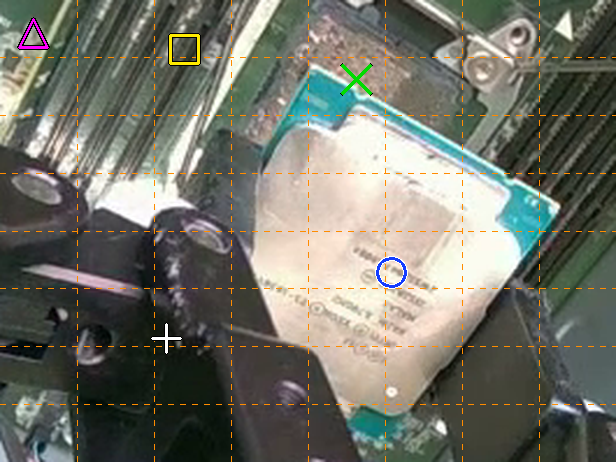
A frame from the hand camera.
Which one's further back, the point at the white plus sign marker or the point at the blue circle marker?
point at the blue circle marker
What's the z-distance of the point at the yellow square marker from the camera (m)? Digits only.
0.255
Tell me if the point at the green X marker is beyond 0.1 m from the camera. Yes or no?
yes
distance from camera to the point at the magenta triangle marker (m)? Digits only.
0.256
